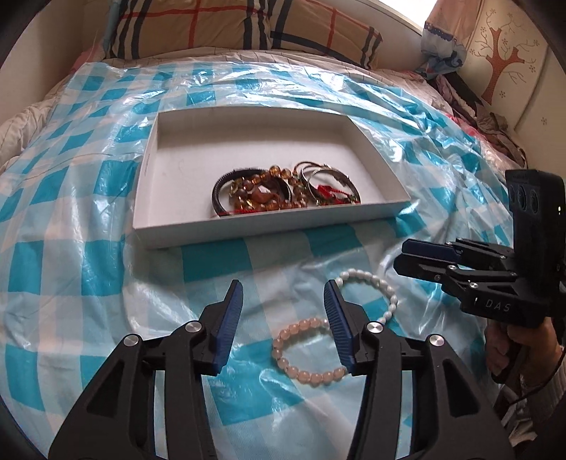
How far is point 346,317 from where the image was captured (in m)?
0.085

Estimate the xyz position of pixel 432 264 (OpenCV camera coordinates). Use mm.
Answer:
(122, 28, 144)

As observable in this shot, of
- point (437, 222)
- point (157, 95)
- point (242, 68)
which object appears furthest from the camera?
point (242, 68)

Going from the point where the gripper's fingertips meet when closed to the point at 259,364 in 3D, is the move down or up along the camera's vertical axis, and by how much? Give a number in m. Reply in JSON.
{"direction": "down", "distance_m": 0.058}

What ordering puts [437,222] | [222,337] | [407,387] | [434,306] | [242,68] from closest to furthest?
1. [222,337]
2. [407,387]
3. [434,306]
4. [437,222]
5. [242,68]

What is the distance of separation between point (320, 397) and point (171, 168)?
0.856 feet

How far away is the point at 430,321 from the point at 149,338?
9.37 inches

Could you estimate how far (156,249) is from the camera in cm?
16.5

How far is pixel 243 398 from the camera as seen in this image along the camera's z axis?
4.04 inches

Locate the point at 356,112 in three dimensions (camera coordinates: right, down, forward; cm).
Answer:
(16.3, -25.5, 40.4)

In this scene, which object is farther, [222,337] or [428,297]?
[428,297]

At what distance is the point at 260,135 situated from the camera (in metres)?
0.281

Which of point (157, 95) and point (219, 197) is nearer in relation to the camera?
point (219, 197)

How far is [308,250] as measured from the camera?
197 millimetres

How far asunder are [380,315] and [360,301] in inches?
0.97

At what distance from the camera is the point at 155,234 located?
0.149 meters

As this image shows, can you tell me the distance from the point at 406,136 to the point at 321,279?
0.378 m

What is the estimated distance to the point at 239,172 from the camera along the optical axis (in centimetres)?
21.7

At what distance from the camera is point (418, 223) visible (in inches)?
9.47

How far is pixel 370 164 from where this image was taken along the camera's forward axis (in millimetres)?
289

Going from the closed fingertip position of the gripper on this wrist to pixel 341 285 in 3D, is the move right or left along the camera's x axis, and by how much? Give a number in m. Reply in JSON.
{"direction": "right", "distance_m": 0.053}

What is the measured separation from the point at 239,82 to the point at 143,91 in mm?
239

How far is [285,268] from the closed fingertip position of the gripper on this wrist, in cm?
5.1

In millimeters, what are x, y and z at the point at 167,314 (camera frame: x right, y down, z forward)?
(-82, 61, 134)

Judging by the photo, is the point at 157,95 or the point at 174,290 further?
the point at 157,95

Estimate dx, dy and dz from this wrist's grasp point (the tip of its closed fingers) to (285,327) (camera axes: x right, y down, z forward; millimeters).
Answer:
(3, 38, 22)

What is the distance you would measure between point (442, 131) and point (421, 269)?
632 mm
